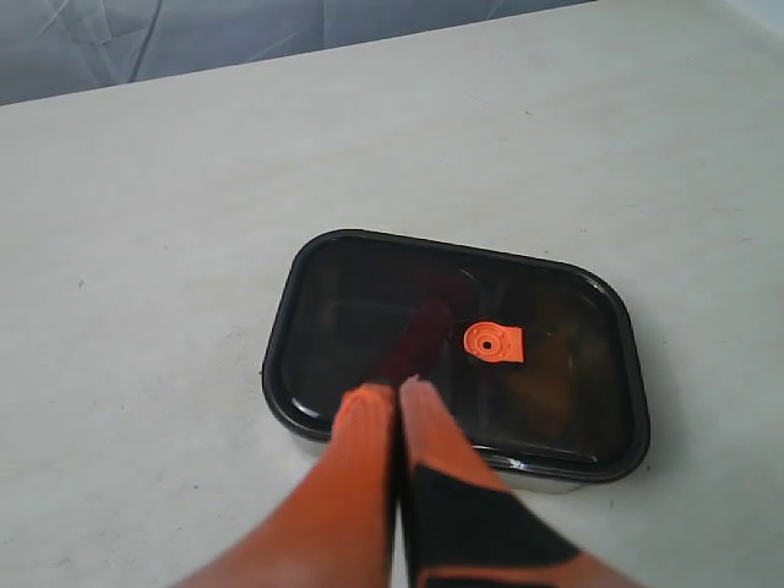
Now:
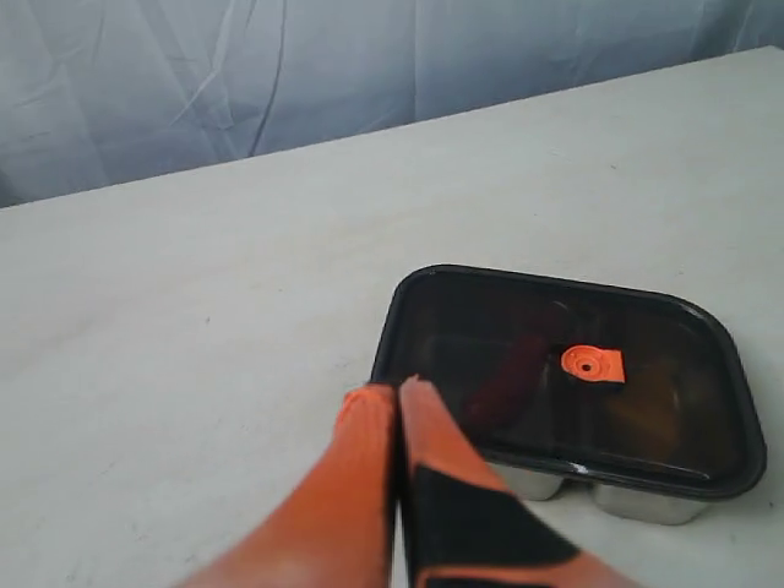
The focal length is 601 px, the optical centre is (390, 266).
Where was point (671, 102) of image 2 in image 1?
[589, 42]
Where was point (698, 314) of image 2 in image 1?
[601, 287]
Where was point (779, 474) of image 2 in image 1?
[660, 441]
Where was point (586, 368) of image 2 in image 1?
[486, 346]
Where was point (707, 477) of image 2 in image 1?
[595, 460]
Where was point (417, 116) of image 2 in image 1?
[326, 41]
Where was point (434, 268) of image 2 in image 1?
[338, 233]
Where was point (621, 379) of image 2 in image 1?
[520, 358]
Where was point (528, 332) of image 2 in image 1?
[433, 300]
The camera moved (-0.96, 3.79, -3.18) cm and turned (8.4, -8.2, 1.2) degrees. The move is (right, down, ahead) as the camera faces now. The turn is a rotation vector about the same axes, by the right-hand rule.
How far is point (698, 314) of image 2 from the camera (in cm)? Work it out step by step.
Match in image 1: (601, 287)
Lens distortion: small
With the camera's turn undone = (601, 287) rotated by (-8.4, 8.2, -1.2) degrees = (709, 375)
Disparity in y = 375 - 314 = 61 px
Pixels from centre = 375 - 266 = 109 px
Depth = (focal length · move down - pixels from centre · move ahead) / disparity = (601 · 3.79 - 109 · (-3.18)) / 61 = (2277.79 - (-346.62)) / 61 = 2624.41 / 61 = 43.0 cm
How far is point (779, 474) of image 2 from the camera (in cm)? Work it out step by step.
Match in image 1: (660, 441)
Lens distortion: small
With the camera's turn undone = (660, 441) rotated by (-8.4, 8.2, -1.2) degrees = (797, 554)
Disparity in y = 554 - 474 = 80 px
Pixels from centre = 554 - 266 = 288 px
Depth = (focal length · move down - pixels from centre · move ahead) / disparity = (601 · 3.79 - 288 · (-3.18)) / 80 = (2277.79 - (-915.84)) / 80 = 3193.63 / 80 = 39.9 cm
